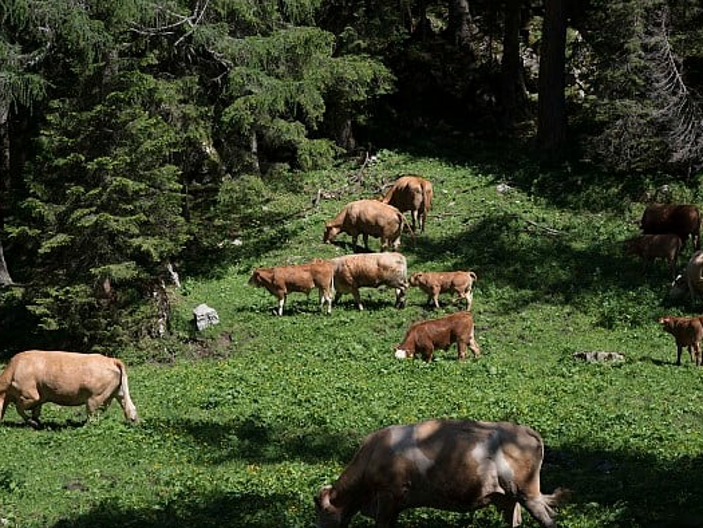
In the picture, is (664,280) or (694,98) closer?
(664,280)

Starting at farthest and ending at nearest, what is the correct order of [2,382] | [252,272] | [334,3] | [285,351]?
[334,3] > [252,272] > [285,351] > [2,382]

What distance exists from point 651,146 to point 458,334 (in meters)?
13.7

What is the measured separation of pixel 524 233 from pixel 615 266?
306 cm

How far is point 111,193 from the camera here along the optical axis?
24380 mm

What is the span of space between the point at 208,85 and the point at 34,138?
715 centimetres

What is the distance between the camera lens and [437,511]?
1289 cm

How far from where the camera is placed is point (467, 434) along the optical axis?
11.5m

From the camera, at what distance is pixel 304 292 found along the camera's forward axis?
24.6 meters

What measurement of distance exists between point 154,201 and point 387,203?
7332 mm

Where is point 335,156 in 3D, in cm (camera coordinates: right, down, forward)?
(-57, -380, 3593)

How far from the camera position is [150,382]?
20.7 meters

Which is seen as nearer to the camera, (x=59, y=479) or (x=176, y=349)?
(x=59, y=479)

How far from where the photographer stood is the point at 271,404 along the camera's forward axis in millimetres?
18236

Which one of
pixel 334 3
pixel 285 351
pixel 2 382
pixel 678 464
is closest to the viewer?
pixel 678 464

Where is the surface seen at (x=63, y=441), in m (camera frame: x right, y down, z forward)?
(-4.59, 2.83, 16.23)

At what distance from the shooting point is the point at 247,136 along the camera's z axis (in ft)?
106

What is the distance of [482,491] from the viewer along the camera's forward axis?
11.3 m

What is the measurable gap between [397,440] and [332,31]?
27.7 m

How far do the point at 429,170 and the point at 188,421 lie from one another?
59.2 feet

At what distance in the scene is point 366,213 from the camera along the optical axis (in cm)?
2770

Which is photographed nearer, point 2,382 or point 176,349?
point 2,382

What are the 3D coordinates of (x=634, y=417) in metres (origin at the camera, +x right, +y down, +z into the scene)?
(4.66, 2.53, 16.62)
